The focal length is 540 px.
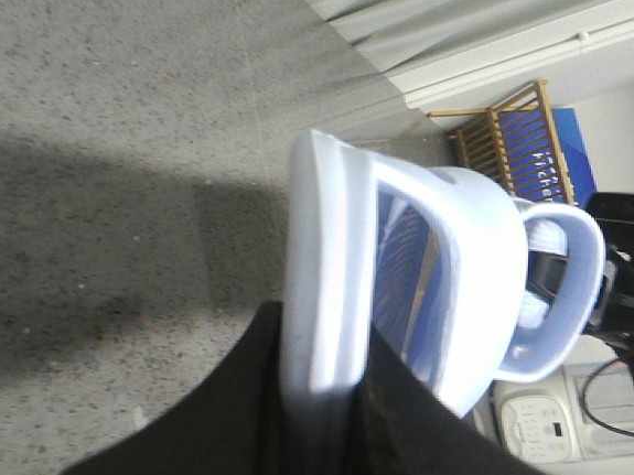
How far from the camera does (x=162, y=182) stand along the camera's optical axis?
36.9cm

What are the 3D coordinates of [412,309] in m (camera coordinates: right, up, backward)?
(0.031, -0.023, -0.176)

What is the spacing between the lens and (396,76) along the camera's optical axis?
1.129 meters

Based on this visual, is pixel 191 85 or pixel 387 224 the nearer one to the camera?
pixel 387 224

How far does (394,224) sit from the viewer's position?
0.166 m

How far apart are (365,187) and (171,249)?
0.282 metres

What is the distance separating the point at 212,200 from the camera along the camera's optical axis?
1.378 feet

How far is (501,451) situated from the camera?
66mm

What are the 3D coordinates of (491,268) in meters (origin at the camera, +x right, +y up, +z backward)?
(0.050, -0.009, -0.155)

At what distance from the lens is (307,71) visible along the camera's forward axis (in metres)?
0.689

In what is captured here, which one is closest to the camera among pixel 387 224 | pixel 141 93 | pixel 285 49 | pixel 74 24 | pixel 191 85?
pixel 387 224

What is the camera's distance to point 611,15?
1012 mm

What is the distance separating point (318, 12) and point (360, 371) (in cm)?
73.5

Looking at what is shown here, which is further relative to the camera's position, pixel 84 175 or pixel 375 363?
pixel 84 175

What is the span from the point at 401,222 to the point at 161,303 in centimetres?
21.9

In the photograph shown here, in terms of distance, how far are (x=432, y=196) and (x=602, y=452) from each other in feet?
4.594

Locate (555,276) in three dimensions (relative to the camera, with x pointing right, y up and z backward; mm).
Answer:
(165, -27, -379)

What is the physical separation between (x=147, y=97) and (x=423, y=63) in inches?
32.11

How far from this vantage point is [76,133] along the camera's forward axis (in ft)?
1.009

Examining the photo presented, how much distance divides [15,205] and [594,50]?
4.181 ft

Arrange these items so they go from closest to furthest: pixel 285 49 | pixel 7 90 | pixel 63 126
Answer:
1. pixel 7 90
2. pixel 63 126
3. pixel 285 49

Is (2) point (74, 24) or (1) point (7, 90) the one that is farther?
(2) point (74, 24)

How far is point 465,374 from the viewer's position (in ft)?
0.538
